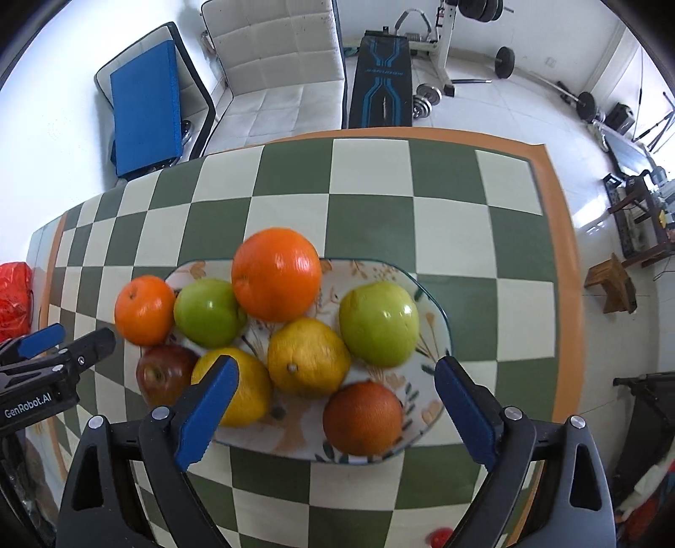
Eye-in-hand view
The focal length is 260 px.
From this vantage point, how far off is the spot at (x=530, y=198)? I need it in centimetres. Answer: 21.7 centimetres.
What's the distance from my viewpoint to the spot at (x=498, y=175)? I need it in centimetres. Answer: 22.5 centimetres.
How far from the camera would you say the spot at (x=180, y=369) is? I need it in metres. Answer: 0.165 metres.
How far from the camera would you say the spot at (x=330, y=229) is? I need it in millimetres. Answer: 231 millimetres.
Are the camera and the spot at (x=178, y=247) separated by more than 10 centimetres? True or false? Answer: True.
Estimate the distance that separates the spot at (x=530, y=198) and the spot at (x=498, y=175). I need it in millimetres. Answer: 45 millimetres.
